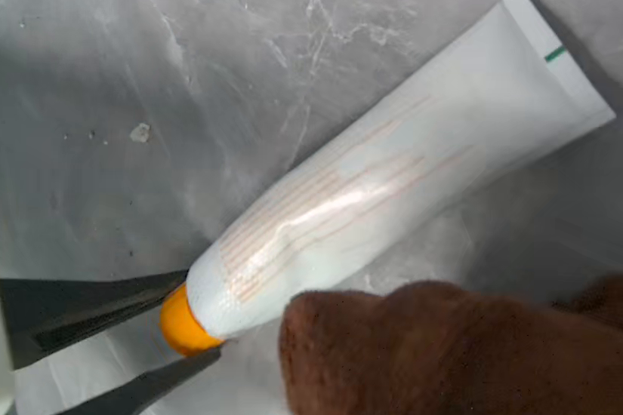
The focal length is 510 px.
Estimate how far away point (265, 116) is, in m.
0.211
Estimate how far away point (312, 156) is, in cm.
18.9
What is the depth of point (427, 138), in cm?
16.7
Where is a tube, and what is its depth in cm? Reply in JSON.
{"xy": [500, 101], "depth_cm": 16.1}
